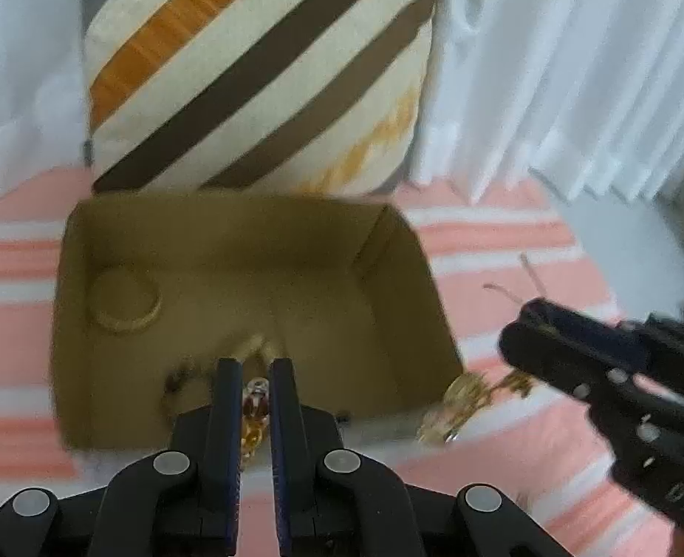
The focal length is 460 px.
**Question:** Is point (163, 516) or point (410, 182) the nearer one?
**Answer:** Point (163, 516)

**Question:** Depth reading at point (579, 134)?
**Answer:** 27.8 in

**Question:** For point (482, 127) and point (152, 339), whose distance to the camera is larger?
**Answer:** Point (482, 127)

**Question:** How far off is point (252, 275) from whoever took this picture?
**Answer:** 16.8 in

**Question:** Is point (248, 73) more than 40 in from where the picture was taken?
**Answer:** No

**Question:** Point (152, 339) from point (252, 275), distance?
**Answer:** 4.6 in

